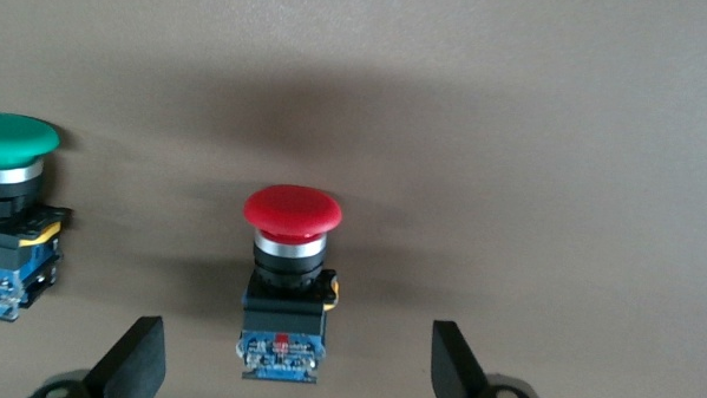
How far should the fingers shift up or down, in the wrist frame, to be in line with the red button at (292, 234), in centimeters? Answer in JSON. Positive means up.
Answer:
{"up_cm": 3.4}
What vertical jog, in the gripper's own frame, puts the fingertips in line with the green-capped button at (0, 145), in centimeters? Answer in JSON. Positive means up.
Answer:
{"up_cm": 6.6}
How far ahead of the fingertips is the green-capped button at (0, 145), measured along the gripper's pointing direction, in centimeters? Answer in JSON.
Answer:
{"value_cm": 0.6}
